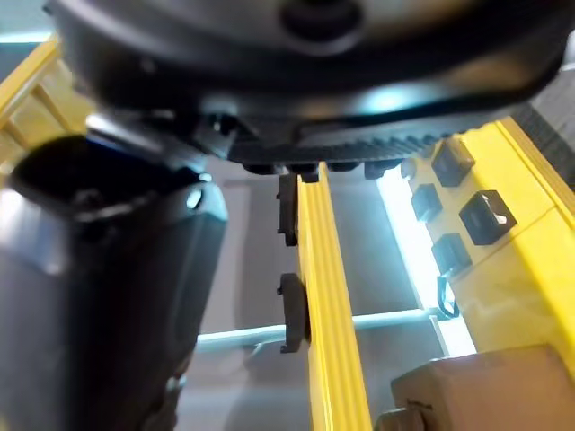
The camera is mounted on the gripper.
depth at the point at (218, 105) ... 5.0 centimeters
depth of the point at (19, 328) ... 4.0 centimeters
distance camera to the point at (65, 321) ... 4.2 centimeters
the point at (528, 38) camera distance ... 4.1 centimeters
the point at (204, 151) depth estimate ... 6.1 centimeters
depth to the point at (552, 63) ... 4.3 centimeters
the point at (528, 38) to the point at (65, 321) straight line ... 8.5 centimeters
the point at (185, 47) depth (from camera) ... 4.2 centimeters
